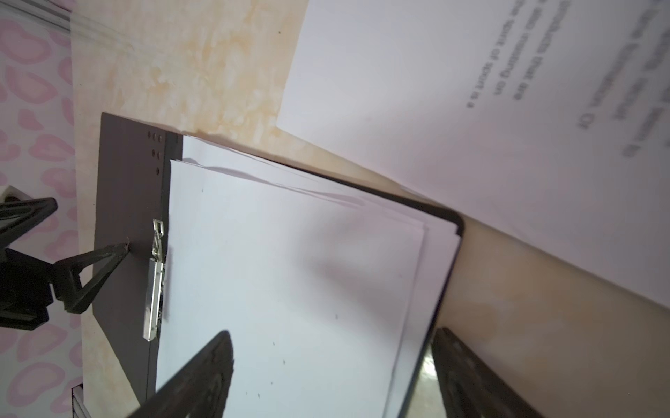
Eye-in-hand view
Which vertical direction in the frame gets the clip at (156, 283) over to the folder at (126, 202)? -> up
Please say whether the folder at (126, 202) appears left or right of the files at (290, 270) in the photo. -> left
Moving the files at (290, 270) so it sits at the clip at (156, 283): farther from the camera, or closer to the camera? -> farther
